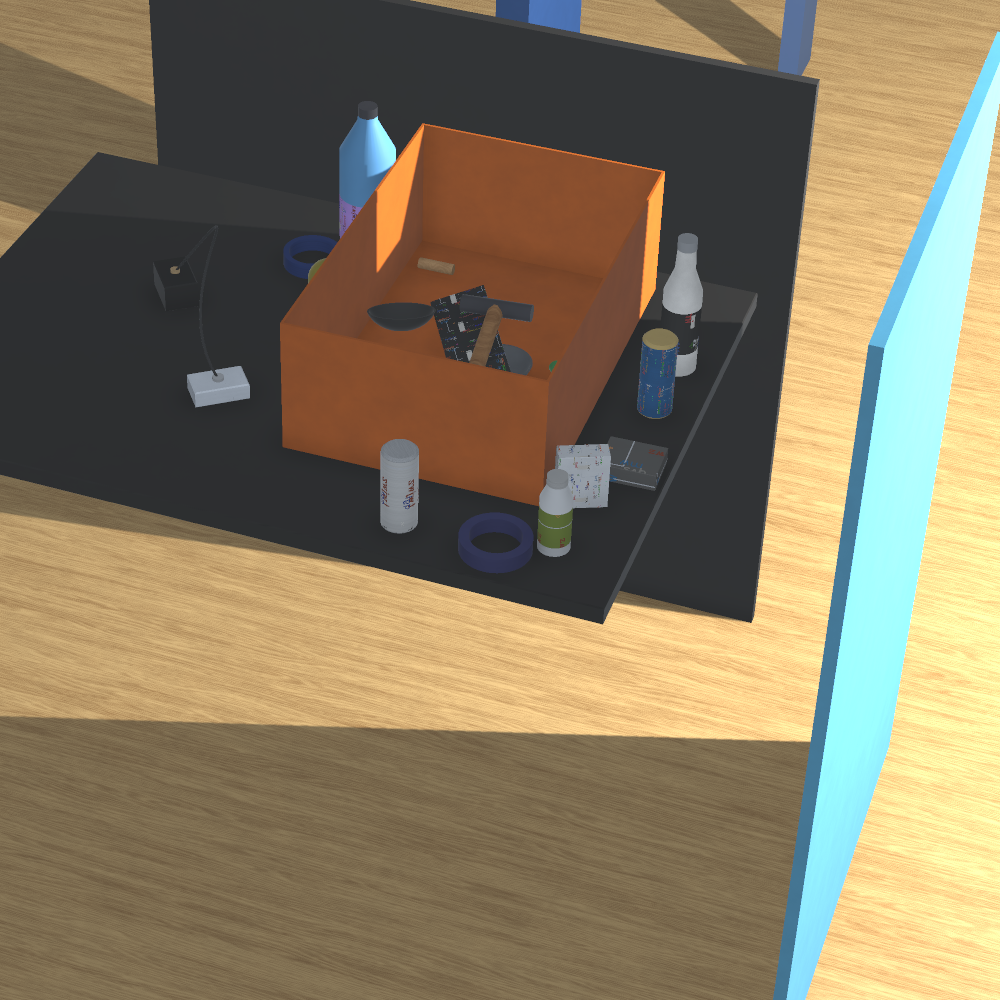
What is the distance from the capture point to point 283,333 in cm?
372.0

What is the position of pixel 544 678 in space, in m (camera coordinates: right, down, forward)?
(0.082, 0.328, 4.811)

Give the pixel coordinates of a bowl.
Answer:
[401,315]

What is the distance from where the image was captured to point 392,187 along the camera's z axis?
13.350 ft

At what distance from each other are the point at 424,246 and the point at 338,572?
37.44 inches

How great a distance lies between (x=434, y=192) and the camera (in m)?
4.228

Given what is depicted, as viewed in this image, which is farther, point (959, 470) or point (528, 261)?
point (959, 470)

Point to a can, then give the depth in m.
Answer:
[657,373], 3.874 m

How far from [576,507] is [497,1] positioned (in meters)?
1.653

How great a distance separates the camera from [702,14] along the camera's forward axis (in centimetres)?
685.7

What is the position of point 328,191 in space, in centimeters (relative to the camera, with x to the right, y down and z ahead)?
(-30.7, -55.2, 468.6)

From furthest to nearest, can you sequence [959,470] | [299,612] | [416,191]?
[959,470], [299,612], [416,191]

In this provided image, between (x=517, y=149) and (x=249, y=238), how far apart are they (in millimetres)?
481

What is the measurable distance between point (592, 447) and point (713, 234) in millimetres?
874

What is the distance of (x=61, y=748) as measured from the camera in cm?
462.5

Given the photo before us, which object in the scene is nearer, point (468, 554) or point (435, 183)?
point (468, 554)

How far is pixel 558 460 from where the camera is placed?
145.68 inches

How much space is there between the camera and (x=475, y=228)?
4.244m

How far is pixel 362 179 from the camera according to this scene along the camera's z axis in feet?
13.283
